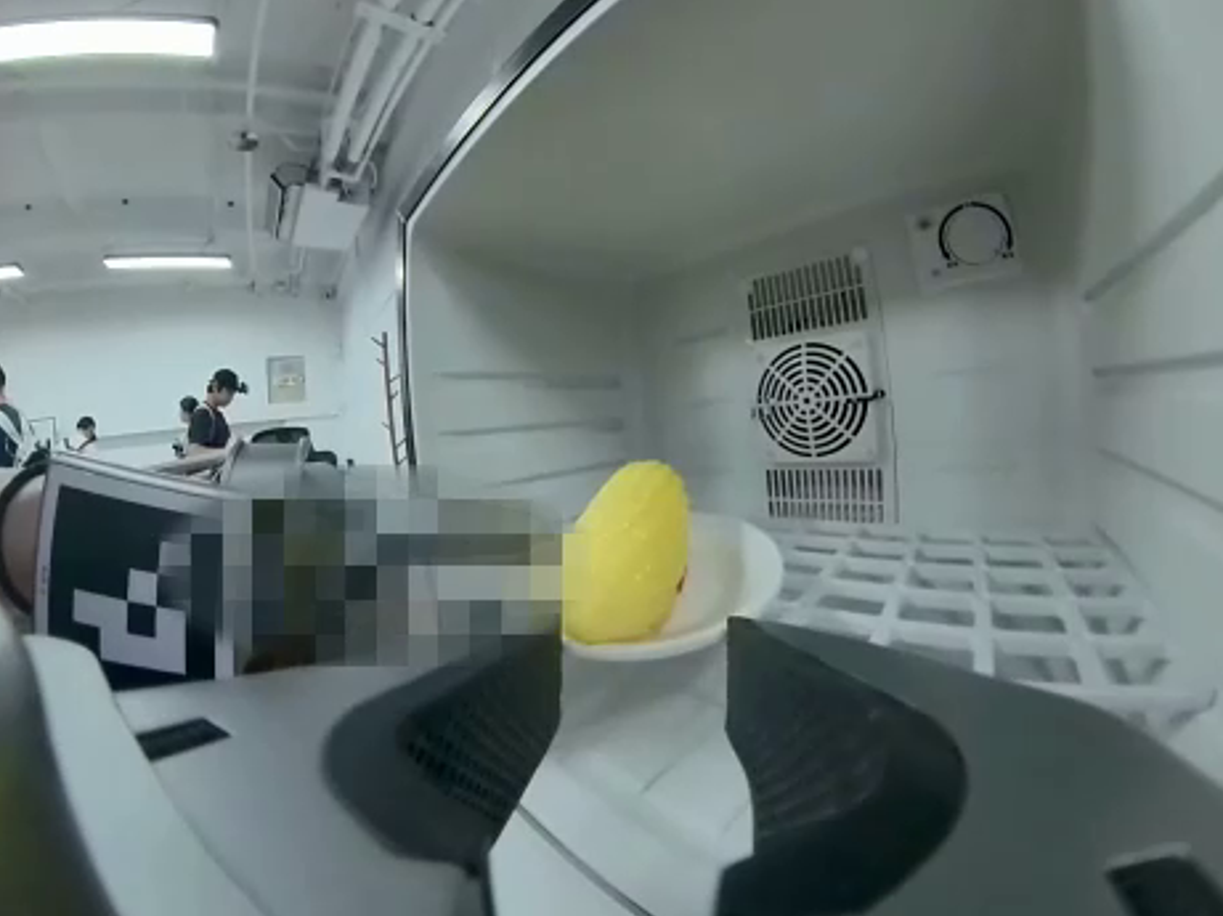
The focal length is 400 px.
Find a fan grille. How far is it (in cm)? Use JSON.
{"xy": [813, 396], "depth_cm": 26.2}
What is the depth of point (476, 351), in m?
0.274
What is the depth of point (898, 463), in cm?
23.8
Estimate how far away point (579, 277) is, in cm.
34.0
